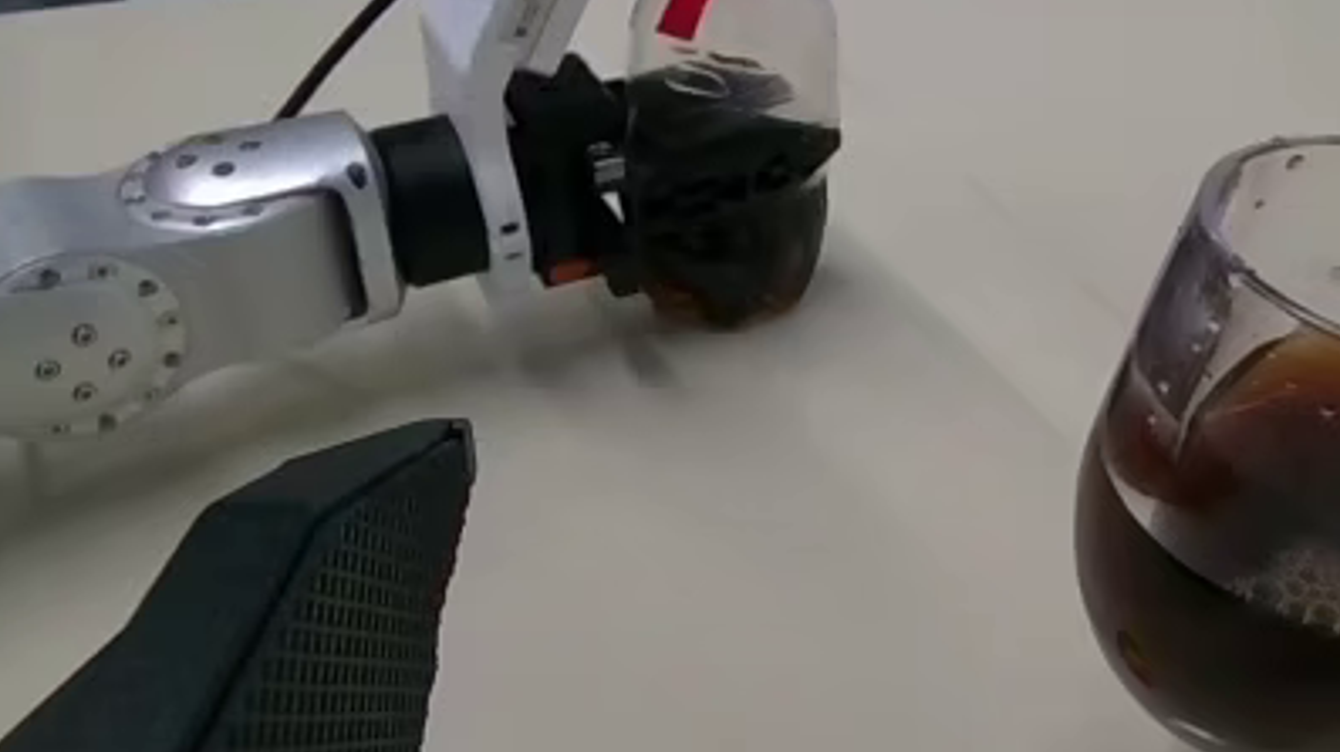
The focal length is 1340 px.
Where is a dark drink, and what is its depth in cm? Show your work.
Position in the image: (727, 190)
Opposite edges: (734, 65), (734, 325)
Size in the image = 325 - 65 = 260 px
Real size ≈ 8.9 cm
Distance from the camera = focal length * real size / size in the image = 1340 * 8.9 / 260 = 45.9 cm
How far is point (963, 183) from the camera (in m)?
0.559
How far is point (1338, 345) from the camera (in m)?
0.180
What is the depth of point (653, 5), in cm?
42.1
